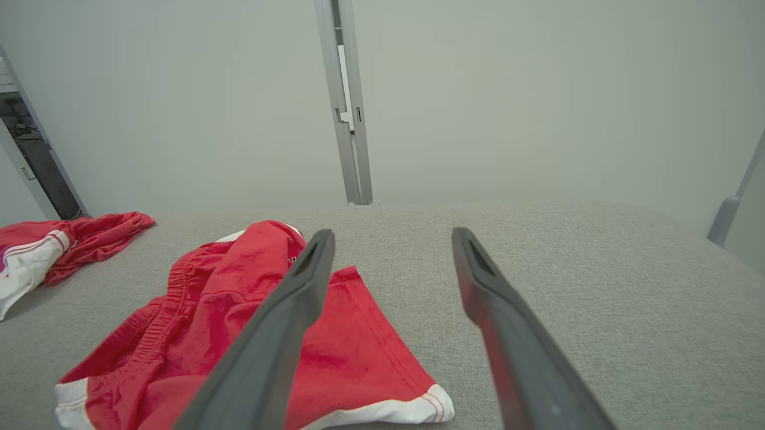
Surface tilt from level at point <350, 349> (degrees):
21
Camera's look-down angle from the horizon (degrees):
26
